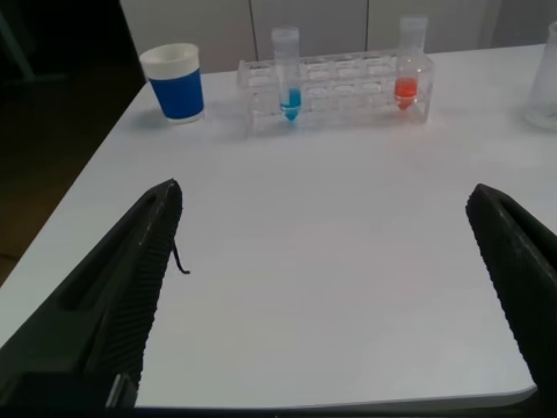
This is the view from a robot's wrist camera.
[INFO] farther from camera (point (504,67) vs point (330,213)): point (504,67)
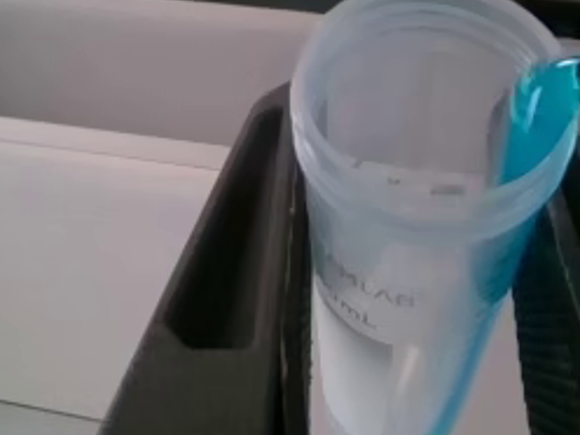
[INFO] farther from camera (point (382,403) vs point (10,342)): point (10,342)
